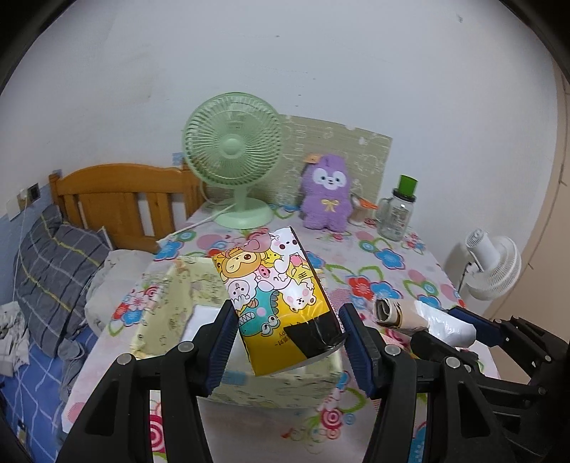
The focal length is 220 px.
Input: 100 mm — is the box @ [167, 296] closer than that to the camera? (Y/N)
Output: N
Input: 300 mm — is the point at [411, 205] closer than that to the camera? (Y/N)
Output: N
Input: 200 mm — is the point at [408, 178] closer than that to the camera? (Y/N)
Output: N
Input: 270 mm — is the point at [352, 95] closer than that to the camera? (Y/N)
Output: N
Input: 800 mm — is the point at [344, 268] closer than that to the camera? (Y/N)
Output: Y
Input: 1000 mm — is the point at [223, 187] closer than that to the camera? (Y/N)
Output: Y
